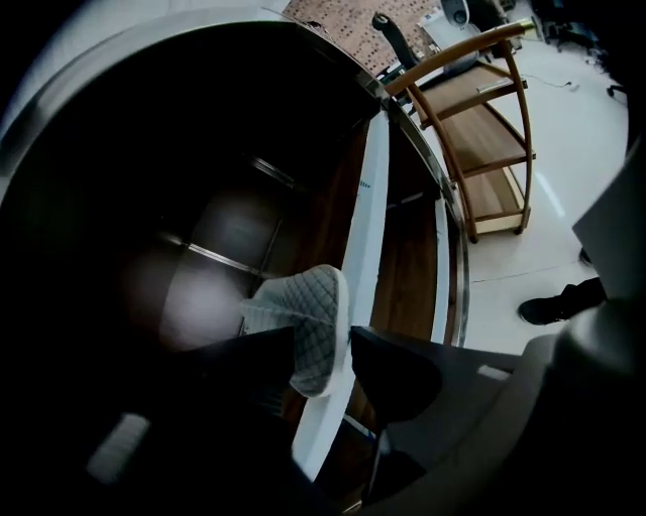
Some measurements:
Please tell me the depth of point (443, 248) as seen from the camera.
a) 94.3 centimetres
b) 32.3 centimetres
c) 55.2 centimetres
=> b
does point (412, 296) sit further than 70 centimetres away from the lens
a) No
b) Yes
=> a
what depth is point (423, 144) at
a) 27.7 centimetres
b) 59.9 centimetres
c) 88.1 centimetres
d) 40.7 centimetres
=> a
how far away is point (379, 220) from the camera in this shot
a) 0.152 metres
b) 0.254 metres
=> a
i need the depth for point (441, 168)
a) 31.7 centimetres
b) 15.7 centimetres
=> a
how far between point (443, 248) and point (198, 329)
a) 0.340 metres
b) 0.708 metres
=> b
